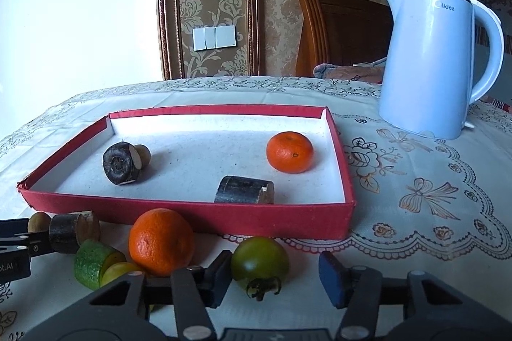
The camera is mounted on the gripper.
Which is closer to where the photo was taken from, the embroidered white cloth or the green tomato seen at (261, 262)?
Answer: the green tomato
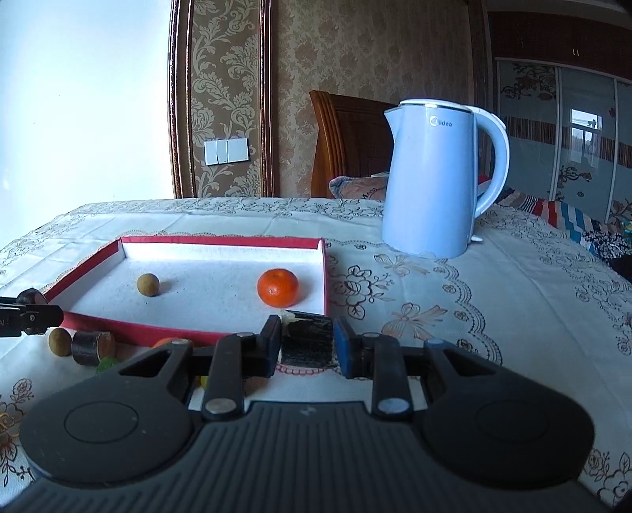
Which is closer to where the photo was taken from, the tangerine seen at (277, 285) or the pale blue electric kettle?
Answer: the tangerine
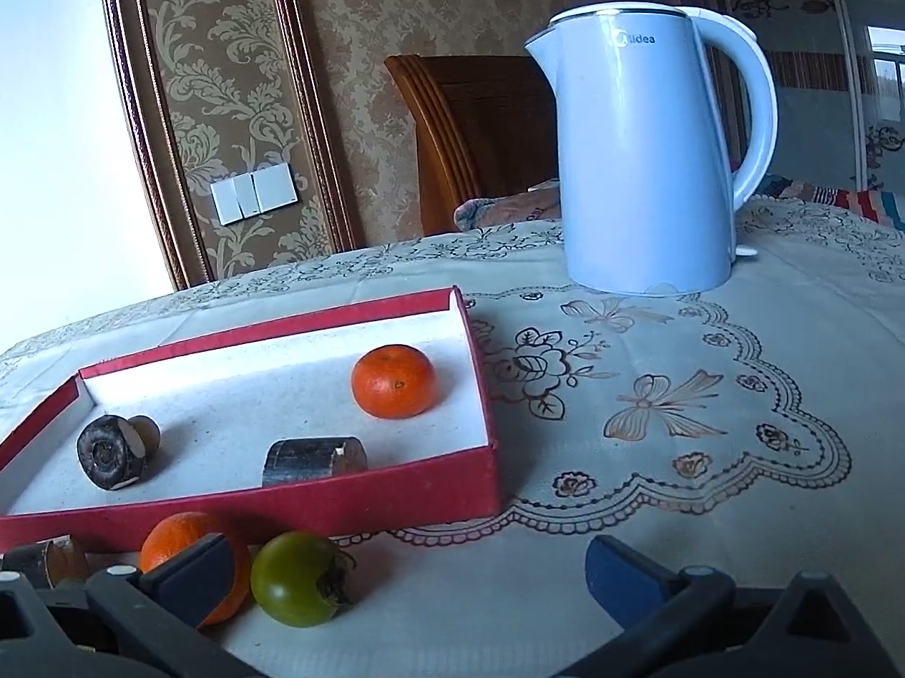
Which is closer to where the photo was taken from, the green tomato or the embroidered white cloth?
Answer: the green tomato
